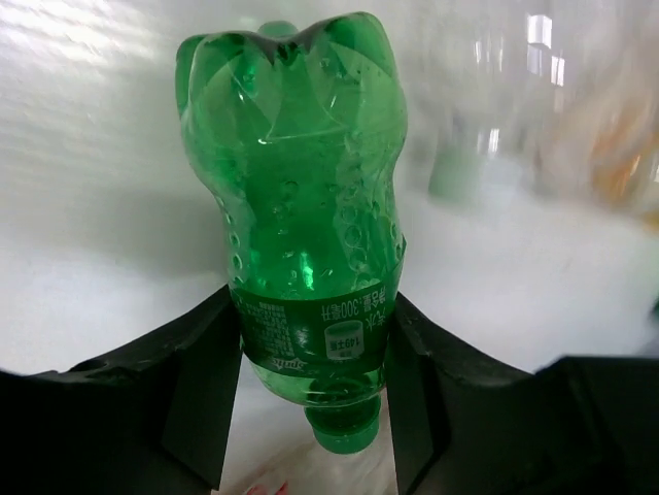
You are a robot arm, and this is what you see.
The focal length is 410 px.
> In this image, which is closer: point (181,371) or point (142,31)?
Point (181,371)
> What's nearer the camera in this picture, point (84,201) or point (474,64)?
Point (84,201)
> What is the distance between point (282,418) and point (181,371), measured point to point? I need it in centimetres.
About 12.7 centimetres
> I need the actual distance from point (142,31) to point (84,201), not the on-screen one. I need it in centimetres.
About 5.8 centimetres
